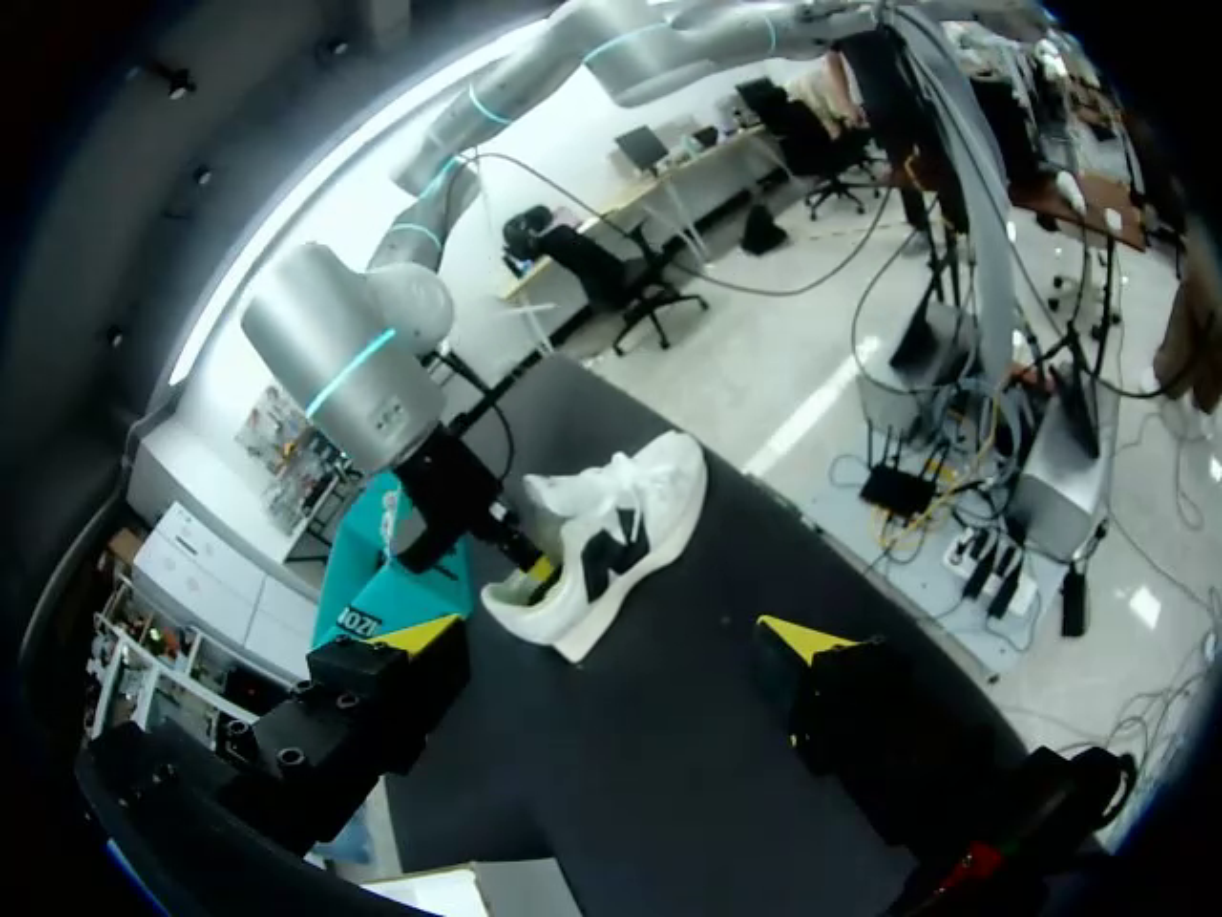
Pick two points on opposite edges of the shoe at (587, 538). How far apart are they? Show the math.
True size ≈ 28.3 cm
Opposite edges: (504, 627), (685, 435)
Size in pixels = √((685 − 504)² + (627 − 435)²) = 264 px
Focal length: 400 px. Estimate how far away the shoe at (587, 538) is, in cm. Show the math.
Depth = focal length × true size ÷ size in pixels = 400 × 28.3 ÷ 264 = 42.9 cm
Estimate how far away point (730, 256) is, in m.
2.670
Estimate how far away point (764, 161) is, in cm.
308.9
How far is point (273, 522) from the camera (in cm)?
274.7
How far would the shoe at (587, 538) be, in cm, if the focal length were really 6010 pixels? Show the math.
Depth = focal length × true size ÷ size in pixels = 6010 × 28.3 ÷ 264 = 644.3 cm
